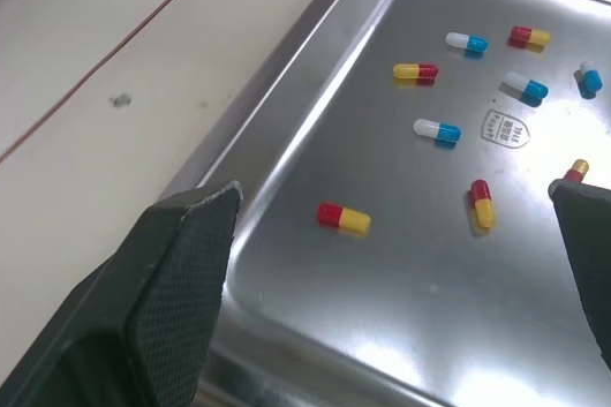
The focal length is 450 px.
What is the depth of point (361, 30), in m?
0.250
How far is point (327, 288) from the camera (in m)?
0.170
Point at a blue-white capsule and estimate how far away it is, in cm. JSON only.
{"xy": [515, 81], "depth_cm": 23.3}
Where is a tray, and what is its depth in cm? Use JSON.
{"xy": [429, 323], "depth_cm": 16.5}
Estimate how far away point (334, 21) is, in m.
0.232
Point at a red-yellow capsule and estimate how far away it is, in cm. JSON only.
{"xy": [483, 204], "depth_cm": 19.0}
